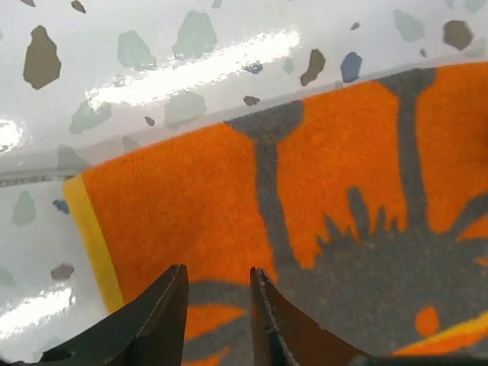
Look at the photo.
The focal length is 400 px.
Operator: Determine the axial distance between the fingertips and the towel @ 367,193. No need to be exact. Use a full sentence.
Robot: Depth-wise, along the approach, the towel @ 367,193 lies in front of the fingers by 7 cm.
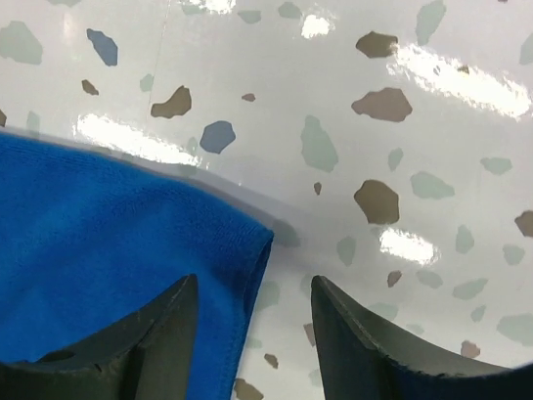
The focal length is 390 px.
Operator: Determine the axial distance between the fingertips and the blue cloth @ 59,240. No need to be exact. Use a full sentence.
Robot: Depth-wise, along the approach, the blue cloth @ 59,240 lies in front of the fingers by 4 cm.
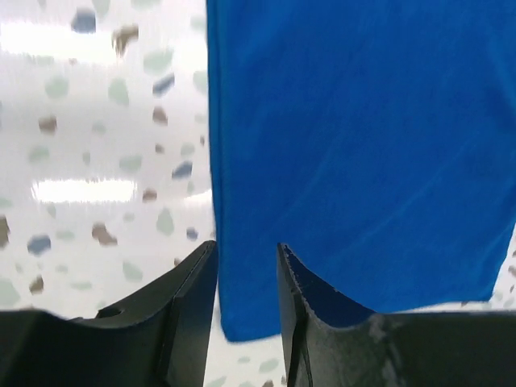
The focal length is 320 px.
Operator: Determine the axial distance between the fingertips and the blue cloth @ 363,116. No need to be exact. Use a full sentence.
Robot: Depth-wise, along the approach, the blue cloth @ 363,116 lies in front of the fingers by 12 cm.
